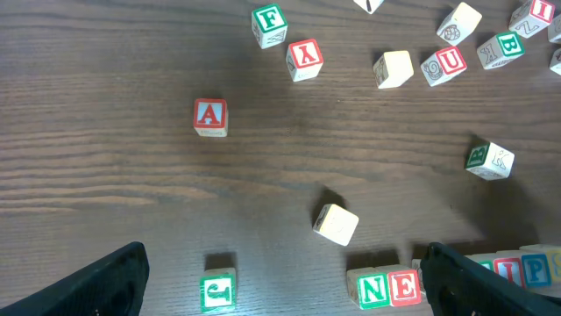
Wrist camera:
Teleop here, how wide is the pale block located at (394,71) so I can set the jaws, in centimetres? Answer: Just about 3.9 centimetres.
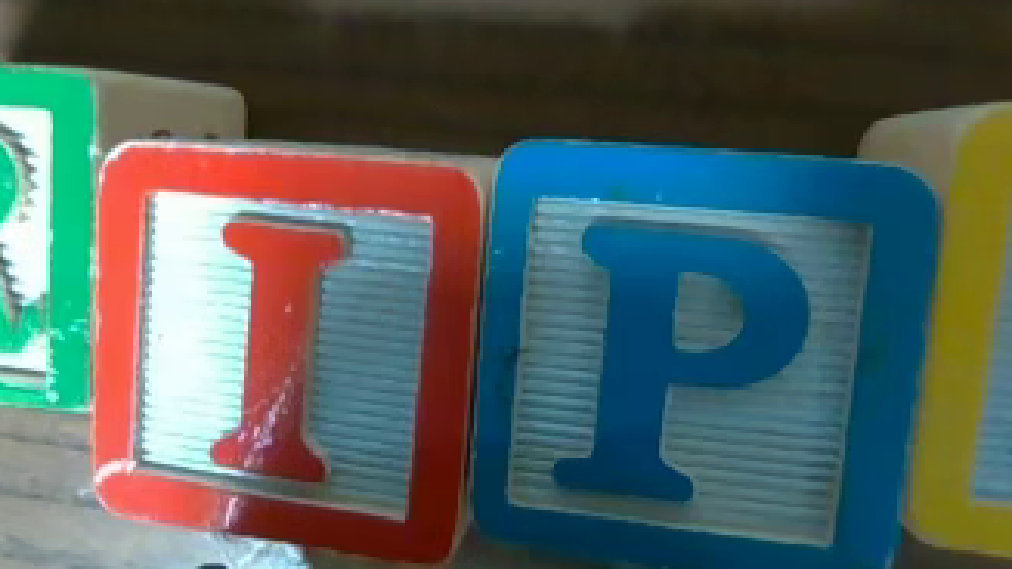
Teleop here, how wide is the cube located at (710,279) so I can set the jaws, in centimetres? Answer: Just about 2.9 centimetres.
